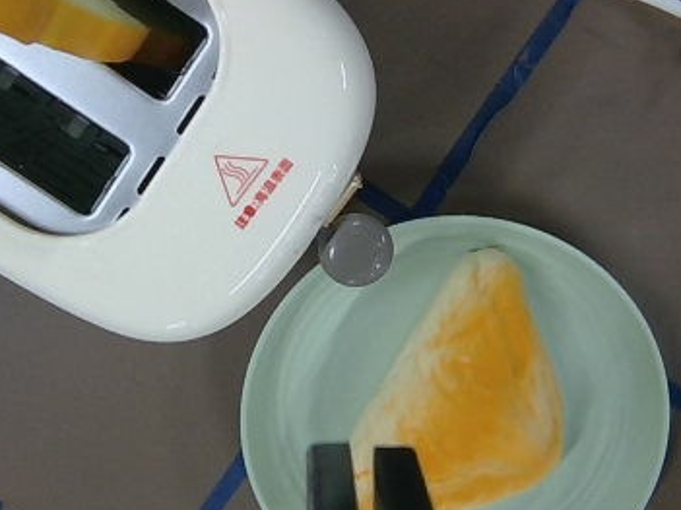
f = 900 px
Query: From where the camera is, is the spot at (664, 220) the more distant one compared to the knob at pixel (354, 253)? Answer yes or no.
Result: yes
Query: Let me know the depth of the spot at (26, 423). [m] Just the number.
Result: 0.445
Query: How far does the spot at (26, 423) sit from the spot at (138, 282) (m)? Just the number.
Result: 0.214
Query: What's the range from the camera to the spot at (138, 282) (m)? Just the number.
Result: 0.267
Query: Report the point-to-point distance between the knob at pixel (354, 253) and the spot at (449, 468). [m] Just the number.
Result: 0.159
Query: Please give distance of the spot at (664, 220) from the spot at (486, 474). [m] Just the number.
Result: 0.145
